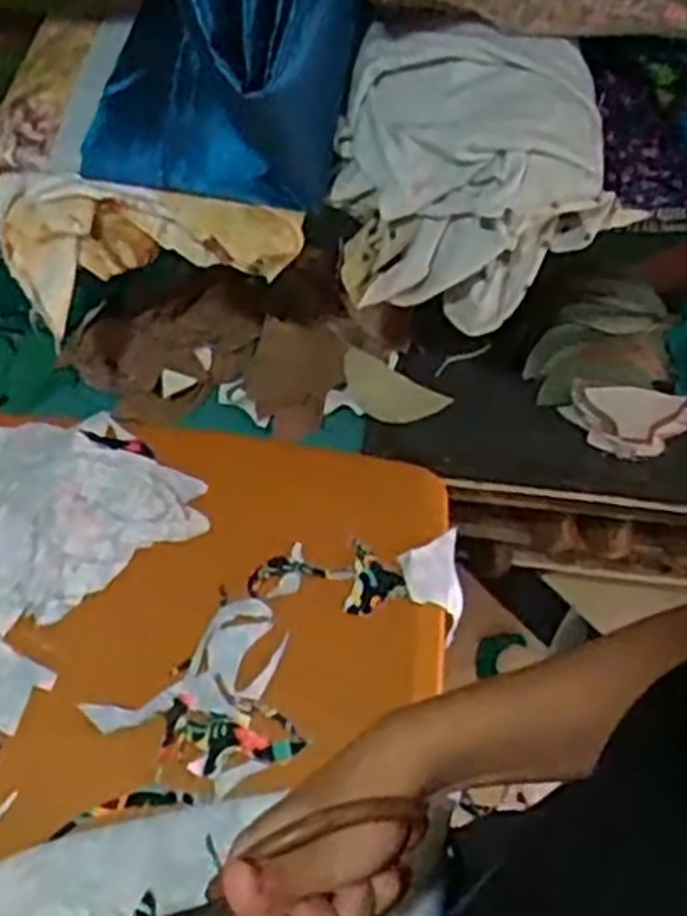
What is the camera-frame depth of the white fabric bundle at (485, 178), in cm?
67.3
